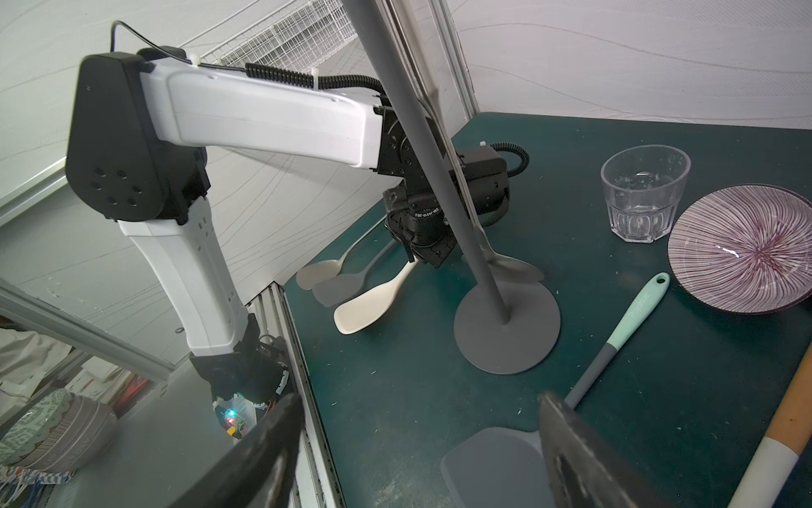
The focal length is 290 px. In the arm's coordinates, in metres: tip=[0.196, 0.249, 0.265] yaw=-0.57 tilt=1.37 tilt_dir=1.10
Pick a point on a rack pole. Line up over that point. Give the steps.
Rack pole: at (438, 176)
Going straight down, the gripper lands: below the image
Gap right in the image: about 0.011 m
Gap up in the image: about 0.176 m
Image right, in the arm's axes = (cos(yaw), sin(yaw)) = (cos(-0.57), sin(-0.57)) = (0.842, -0.540)
Image up, in the arm's axes = (-sin(yaw), cos(yaw)) = (0.540, 0.842)
Move = gap right * image right + gap up * image up = 0.011 * (0.842, -0.540) + 0.176 * (0.540, 0.842) = (0.104, 0.142) m
New position = tip + move = (0.196, 0.249) + (0.104, 0.142) = (0.300, 0.391) m
Distance to move = sqrt(0.104^2 + 0.142^2) = 0.176 m
Lined up to begin with (within 0.02 m)? 0.176 >= 0.02, so no
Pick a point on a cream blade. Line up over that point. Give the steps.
Cream blade: at (360, 310)
Going straight down, the gripper lands: below the image
Gap right in the image: about -0.209 m
Gap up in the image: about 0.275 m
Image right, in the arm's axes = (cos(yaw), sin(yaw)) = (cos(-0.57), sin(-0.57)) = (0.842, -0.540)
Image up, in the arm's axes = (-sin(yaw), cos(yaw)) = (0.540, 0.842)
Move = gap right * image right + gap up * image up = -0.209 * (0.842, -0.540) + 0.275 * (0.540, 0.842) = (-0.027, 0.344) m
New position = tip + move = (0.196, 0.249) + (-0.027, 0.344) = (0.169, 0.593) m
Distance to move = sqrt((-0.027)^2 + 0.344^2) = 0.345 m
Lined up to begin with (within 0.02 m)? 0.345 >= 0.02, so no
